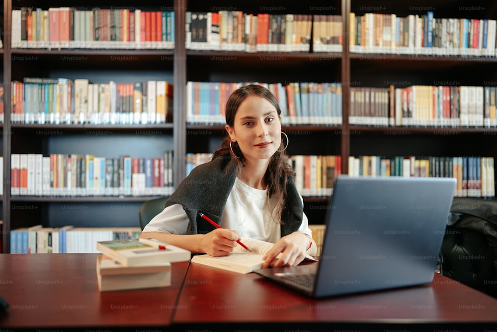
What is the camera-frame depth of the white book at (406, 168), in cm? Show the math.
Edges: (407, 158), (407, 177)
Physical span across the view ≈ 12.1 cm
Span in pixels = 177 − 158 = 19 px
Focal length ≈ 410 px
Distance from the camera = focal length × physical span / span in pixels = 410 × 12.1 / 19 = 261.1 cm
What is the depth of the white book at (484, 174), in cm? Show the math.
Edges: (484, 157), (484, 197)
Physical span across the view ≈ 26.0 cm
Span in pixels = 197 − 157 = 40 px
Distance from the camera = focal length × physical span / span in pixels = 410 × 26.0 / 40 = 266.5 cm
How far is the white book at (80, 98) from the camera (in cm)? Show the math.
Edges: (81, 79), (81, 123)
Physical span across the view ≈ 27.7 cm
Span in pixels = 123 − 79 = 44 px
Distance from the camera = focal length × physical span / span in pixels = 410 × 27.7 / 44 = 258.1 cm
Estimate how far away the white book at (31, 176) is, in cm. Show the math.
Edges: (31, 154), (31, 195)
Physical span across the view ≈ 25.3 cm
Span in pixels = 195 − 154 = 41 px
Distance from the camera = focal length × physical span / span in pixels = 410 × 25.3 / 41 = 253.0 cm
